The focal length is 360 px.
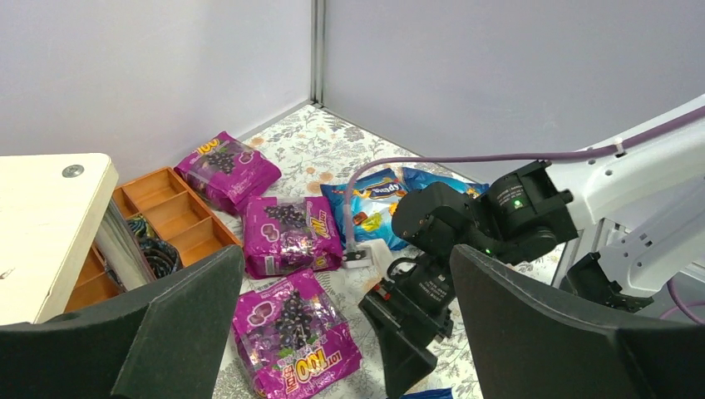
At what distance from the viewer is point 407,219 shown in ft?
1.183

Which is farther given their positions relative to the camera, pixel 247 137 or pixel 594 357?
pixel 247 137

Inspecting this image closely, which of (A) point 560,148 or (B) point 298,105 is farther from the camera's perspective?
(B) point 298,105

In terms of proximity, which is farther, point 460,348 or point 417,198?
point 460,348

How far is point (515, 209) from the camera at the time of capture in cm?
34.8

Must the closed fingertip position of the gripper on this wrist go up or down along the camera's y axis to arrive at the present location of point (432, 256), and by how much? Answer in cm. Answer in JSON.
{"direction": "down", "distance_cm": 3.8}

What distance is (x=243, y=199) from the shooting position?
646 mm

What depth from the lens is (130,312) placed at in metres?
0.076

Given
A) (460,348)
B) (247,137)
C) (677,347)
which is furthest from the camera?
(247,137)

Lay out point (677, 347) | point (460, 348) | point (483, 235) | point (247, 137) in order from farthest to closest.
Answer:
1. point (247, 137)
2. point (460, 348)
3. point (483, 235)
4. point (677, 347)

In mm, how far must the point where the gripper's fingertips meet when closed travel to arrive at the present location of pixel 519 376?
78

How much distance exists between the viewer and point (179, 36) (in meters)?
0.636

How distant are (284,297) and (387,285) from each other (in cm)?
16.3

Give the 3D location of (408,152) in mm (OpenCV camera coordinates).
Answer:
(132, -124, 870)

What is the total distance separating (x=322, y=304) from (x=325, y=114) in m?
0.594

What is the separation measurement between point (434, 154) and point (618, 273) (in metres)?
0.531

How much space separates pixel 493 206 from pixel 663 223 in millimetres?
223

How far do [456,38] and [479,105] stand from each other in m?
0.146

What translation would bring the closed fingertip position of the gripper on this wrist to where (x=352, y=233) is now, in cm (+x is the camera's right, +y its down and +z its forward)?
(0.0, 3.2, 46.1)

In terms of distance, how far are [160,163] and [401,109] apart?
56.4 cm

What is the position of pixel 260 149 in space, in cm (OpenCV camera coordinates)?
(-21.6, -12.5, 82.3)

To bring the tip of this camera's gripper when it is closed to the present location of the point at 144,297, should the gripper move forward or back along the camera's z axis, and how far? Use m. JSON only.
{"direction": "back", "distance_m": 0.062}

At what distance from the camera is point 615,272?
0.450 metres

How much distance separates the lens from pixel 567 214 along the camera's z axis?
13.10 inches

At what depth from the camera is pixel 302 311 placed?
48.3cm

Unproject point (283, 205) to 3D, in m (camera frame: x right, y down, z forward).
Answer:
(-0.121, 0.004, 0.616)

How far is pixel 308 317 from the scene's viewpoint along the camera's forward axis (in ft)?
1.573
